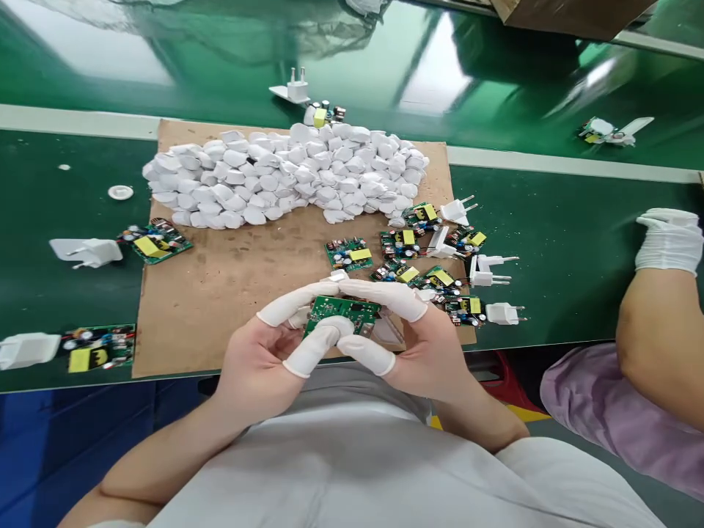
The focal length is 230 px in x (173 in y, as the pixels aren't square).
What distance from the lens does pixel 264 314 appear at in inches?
6.21

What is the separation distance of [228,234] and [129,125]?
0.670ft

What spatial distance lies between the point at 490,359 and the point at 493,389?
0.728 m

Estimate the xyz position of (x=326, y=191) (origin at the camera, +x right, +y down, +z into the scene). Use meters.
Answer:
(-0.029, -0.105, 0.253)

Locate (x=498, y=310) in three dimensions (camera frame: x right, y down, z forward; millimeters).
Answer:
(186, 79, 299)

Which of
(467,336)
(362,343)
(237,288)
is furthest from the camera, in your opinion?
(467,336)

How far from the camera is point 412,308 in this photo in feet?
0.503

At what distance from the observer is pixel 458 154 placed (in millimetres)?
346

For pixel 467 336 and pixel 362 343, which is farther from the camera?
pixel 467 336

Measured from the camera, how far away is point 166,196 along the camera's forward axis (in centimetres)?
22.6

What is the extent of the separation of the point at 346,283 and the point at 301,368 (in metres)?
0.077

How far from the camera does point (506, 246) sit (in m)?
0.342

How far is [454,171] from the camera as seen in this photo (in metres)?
0.344

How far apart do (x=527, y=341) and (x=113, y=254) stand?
1.716 ft

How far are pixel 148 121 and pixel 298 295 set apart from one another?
336 mm

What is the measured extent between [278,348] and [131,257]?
0.211 metres

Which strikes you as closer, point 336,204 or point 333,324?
point 333,324

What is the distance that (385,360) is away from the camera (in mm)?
150

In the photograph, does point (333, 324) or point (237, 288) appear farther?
point (237, 288)

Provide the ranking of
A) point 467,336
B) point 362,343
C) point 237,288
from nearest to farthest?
point 362,343 → point 237,288 → point 467,336

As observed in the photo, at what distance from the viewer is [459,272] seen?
1.032ft

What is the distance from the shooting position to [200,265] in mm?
248

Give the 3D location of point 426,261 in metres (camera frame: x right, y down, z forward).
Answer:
(0.097, -0.005, 0.304)
